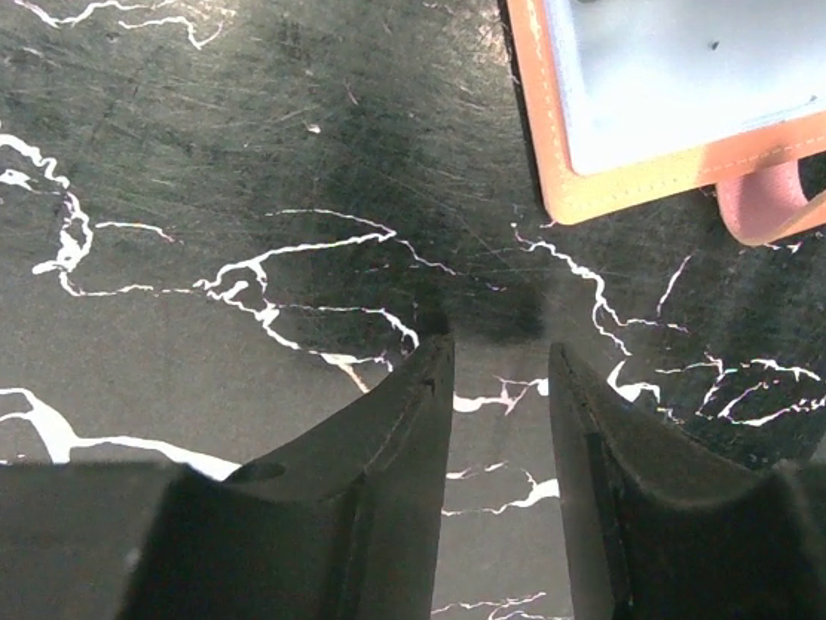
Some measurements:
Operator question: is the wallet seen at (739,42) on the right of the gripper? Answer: yes
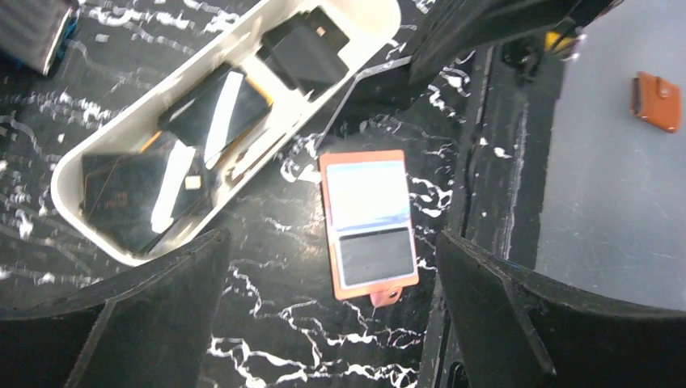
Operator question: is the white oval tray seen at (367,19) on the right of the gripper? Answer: yes
